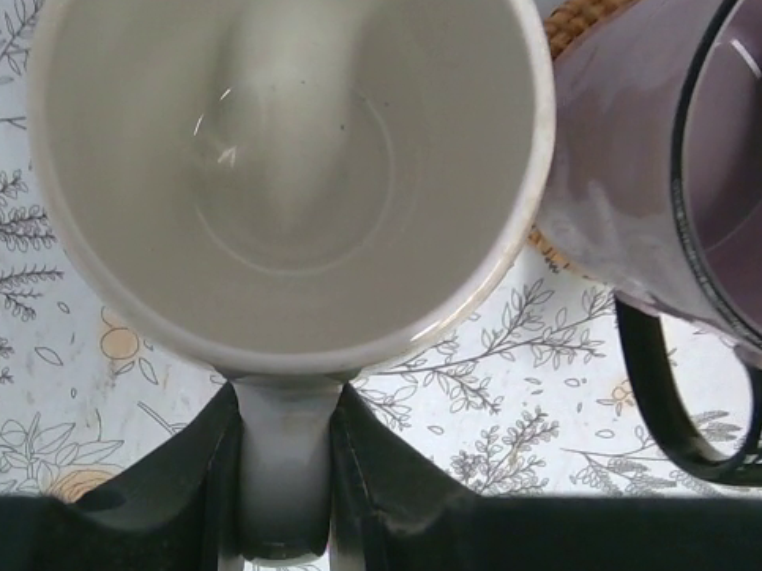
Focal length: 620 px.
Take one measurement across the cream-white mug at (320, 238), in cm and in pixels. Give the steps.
Physical size ≈ 7.2 cm
Edge pixels: (60, 238), (524, 238)
Apparent size = 524 - 60 = 464 px
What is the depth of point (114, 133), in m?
0.12
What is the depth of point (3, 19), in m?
0.18
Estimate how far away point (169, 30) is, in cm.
12.1
